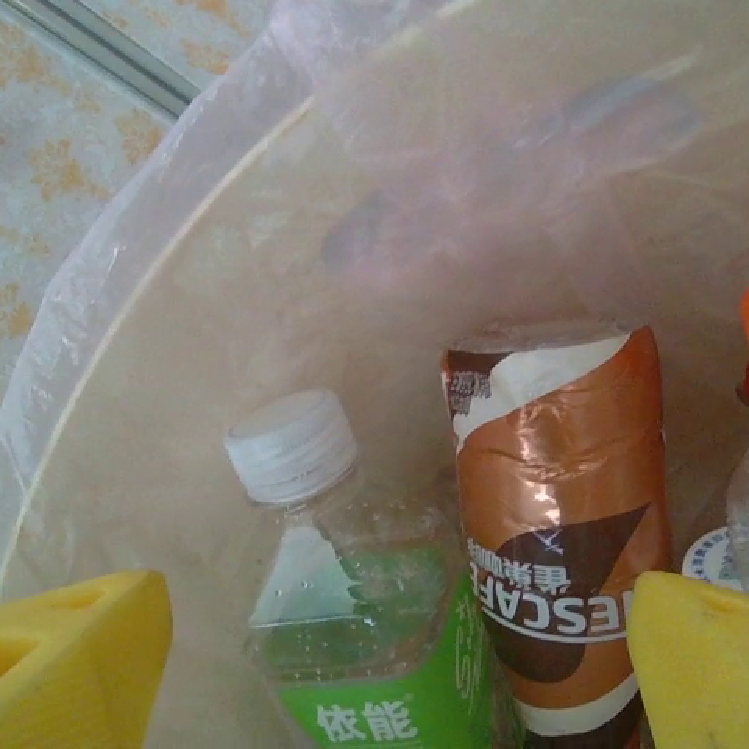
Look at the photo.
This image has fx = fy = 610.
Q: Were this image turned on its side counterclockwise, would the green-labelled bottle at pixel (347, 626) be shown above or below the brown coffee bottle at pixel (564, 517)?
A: below
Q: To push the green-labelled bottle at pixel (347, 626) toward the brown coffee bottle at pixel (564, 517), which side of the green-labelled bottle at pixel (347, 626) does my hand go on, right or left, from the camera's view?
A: left
